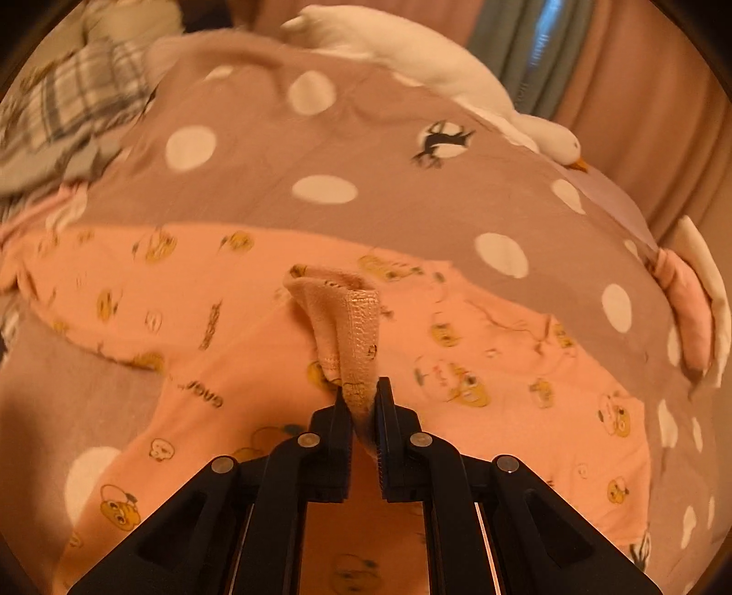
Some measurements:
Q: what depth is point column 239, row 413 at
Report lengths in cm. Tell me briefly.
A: Maybe 12.2 cm.
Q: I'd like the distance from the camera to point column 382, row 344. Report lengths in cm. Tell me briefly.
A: Roughly 16.9 cm.
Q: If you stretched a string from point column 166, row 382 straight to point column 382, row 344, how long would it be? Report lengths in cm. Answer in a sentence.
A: That's roughly 12.7 cm.
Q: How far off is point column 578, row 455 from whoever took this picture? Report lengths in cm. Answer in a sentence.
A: Point column 578, row 455 sits about 14.1 cm away.
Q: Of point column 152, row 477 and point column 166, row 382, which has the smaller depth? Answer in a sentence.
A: Point column 152, row 477 is nearer the lens.
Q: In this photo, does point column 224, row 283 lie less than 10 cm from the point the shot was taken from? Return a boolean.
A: false
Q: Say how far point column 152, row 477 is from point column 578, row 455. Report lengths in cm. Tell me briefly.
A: About 26.1 cm.
